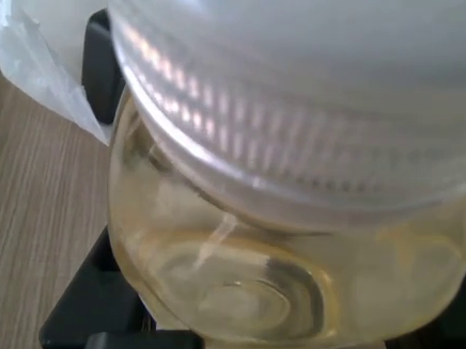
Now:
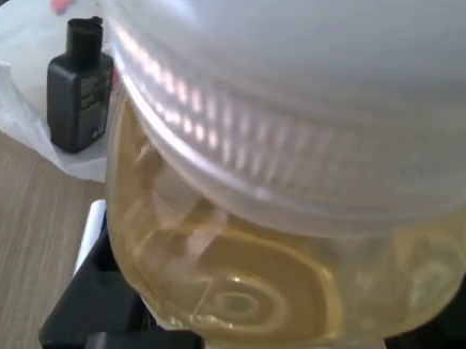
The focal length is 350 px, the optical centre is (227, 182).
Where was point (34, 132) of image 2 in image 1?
[73, 99]
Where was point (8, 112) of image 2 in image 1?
[40, 75]
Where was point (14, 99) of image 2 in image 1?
[49, 61]
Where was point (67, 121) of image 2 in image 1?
[106, 87]
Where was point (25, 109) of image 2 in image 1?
[62, 72]
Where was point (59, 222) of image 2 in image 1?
[101, 200]
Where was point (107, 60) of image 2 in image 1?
hidden
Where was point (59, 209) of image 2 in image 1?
[99, 186]
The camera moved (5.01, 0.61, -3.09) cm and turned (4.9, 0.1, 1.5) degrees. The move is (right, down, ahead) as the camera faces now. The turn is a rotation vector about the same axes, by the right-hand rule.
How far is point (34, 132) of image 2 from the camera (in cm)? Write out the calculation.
Match in image 1: (73, 99)
Lens distortion: small
Corrected for the turn = (73, 99) rotated by (-4.9, -0.1, -1.5) degrees = (73, 134)
Disparity in x = 73 − 34 = 39 px
Pixels from centre = 73 − 227 = -154 px
Depth = (focal length × move right − pixels from centre × move ahead) / disparity = (350 × 5.01 − (-154) × (-3.09)) / 39 = (1753.5 − 475.86) / 39 = 1277.64 / 39 = 32.8 cm
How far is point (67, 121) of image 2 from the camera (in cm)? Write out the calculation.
Match in image 1: (106, 87)
Lens distortion: small
Corrected for the turn = (106, 87) rotated by (-4.9, -0.1, -1.5) degrees = (106, 122)
Disparity in x = 106 − 67 = 39 px
Pixels from centre = 106 − 227 = -121 px
Depth = (focal length × move right − pixels from centre × move ahead) / disparity = (350 × 5.01 − (-121) × (-3.09)) / 39 = (1753.5 − 373.89) / 39 = 1379.61 / 39 = 35.4 cm
